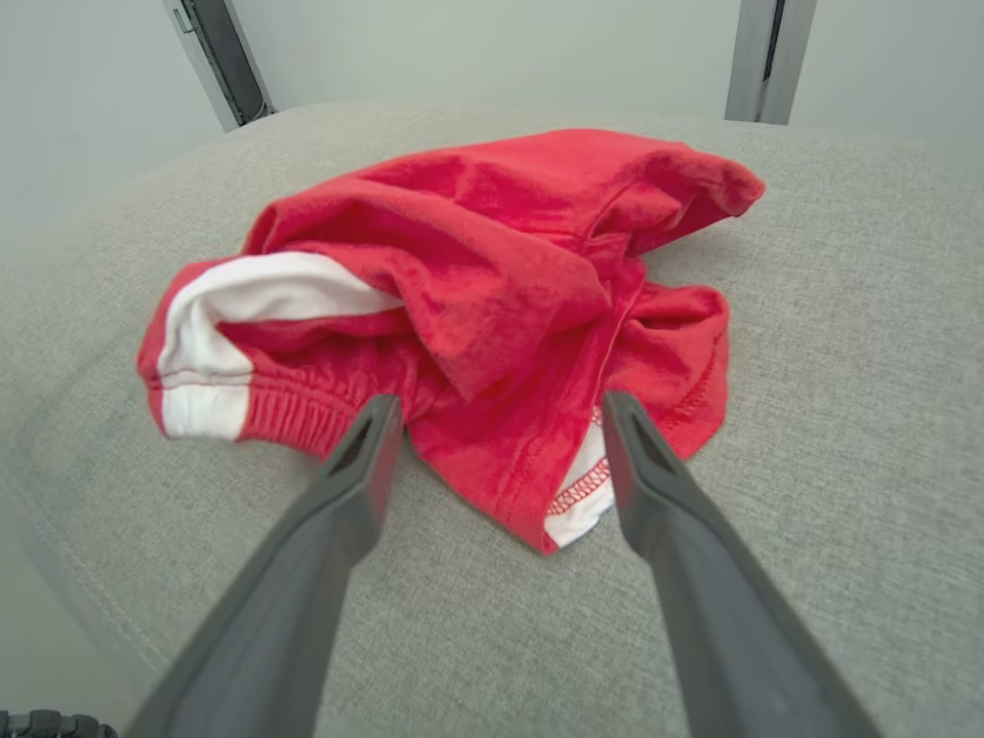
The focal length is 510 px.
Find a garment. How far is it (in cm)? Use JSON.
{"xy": [435, 283], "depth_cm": 15.2}
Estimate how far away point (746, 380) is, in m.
0.19
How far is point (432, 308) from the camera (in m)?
0.15
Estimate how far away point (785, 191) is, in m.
0.28
